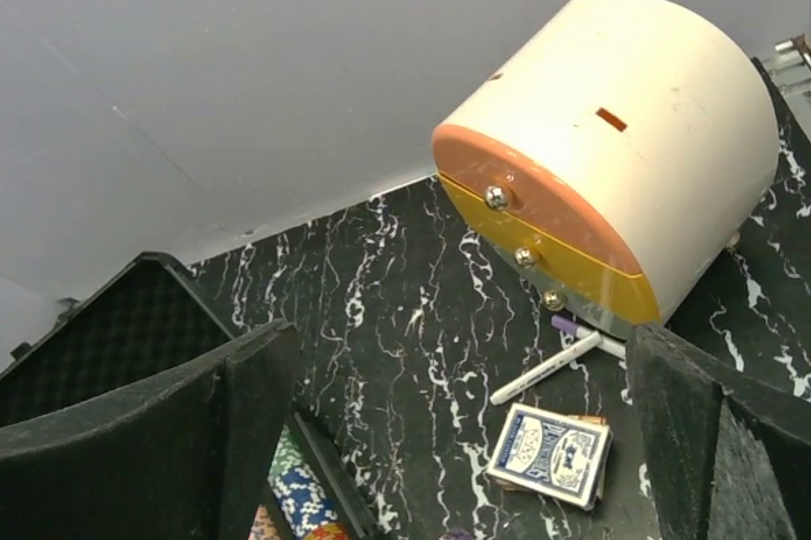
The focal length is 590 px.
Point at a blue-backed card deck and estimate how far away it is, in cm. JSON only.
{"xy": [550, 452], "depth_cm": 49.0}
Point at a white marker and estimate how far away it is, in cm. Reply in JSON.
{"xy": [591, 340], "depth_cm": 55.8}
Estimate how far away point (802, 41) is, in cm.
68.1
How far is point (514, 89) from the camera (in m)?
0.426
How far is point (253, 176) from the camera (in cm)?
79.7
